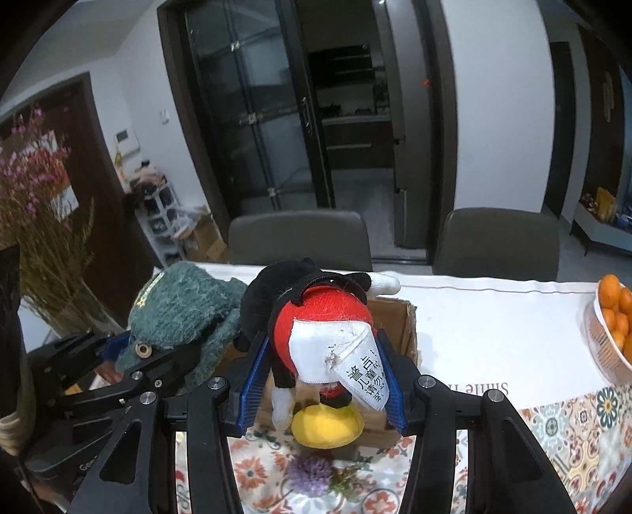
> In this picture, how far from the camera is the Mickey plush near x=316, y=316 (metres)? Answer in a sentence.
The picture puts the Mickey plush near x=316, y=316 at a depth of 0.092 metres.
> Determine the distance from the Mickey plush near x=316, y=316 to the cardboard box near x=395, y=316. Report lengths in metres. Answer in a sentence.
The estimated distance from the cardboard box near x=395, y=316 to the Mickey plush near x=316, y=316 is 0.211 metres.
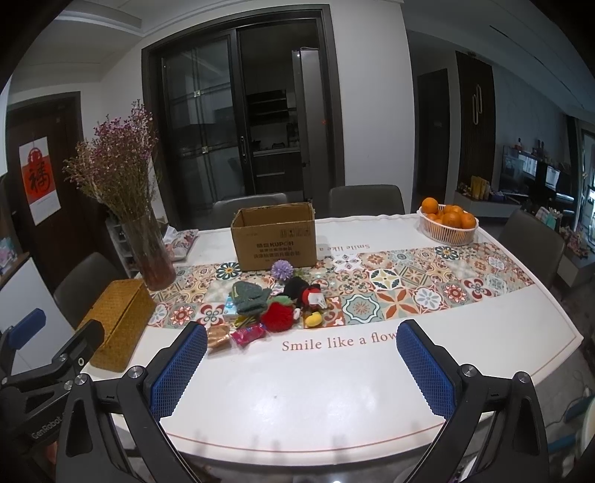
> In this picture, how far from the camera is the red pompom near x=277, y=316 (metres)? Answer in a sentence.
The picture puts the red pompom near x=277, y=316 at a depth of 0.471 metres.
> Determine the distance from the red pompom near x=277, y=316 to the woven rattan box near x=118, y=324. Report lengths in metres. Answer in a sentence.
The estimated distance from the woven rattan box near x=118, y=324 to the red pompom near x=277, y=316 is 0.386 metres.
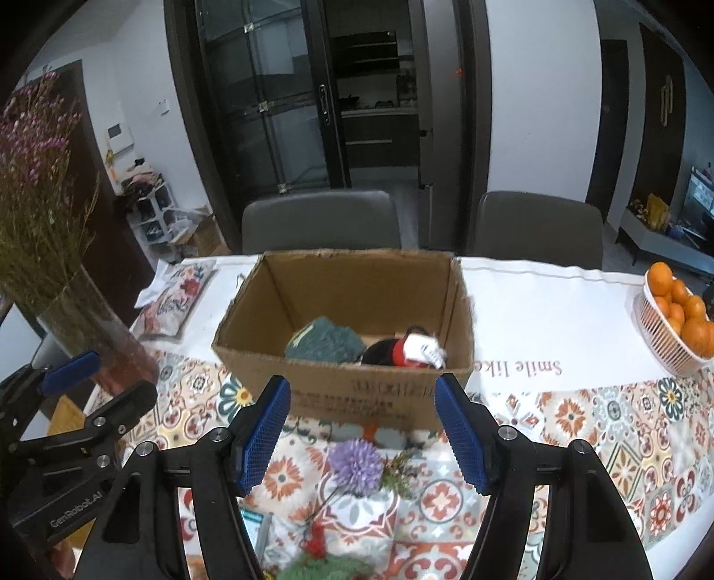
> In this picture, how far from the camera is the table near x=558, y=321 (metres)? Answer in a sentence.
The picture puts the table near x=558, y=321 at a depth of 0.383 metres.
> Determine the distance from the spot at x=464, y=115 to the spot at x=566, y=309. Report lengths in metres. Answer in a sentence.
The estimated distance from the spot at x=566, y=309 to the spot at x=464, y=115 is 1.204 metres.
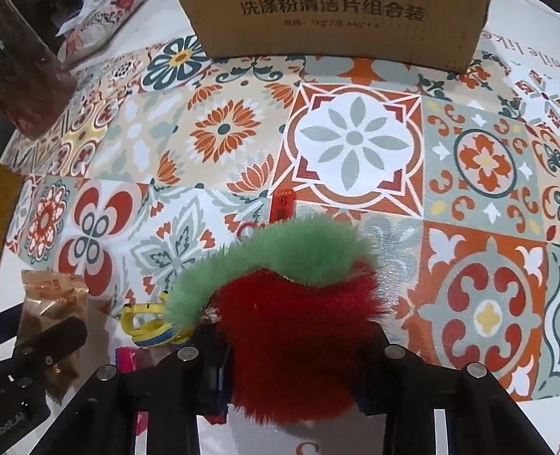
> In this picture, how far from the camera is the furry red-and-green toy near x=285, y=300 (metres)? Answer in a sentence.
The picture puts the furry red-and-green toy near x=285, y=300 at a depth of 0.091 metres.
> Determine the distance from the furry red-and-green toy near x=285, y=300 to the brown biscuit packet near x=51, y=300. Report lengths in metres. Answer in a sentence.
The estimated distance from the brown biscuit packet near x=51, y=300 to the furry red-and-green toy near x=285, y=300 is 0.139 metres.
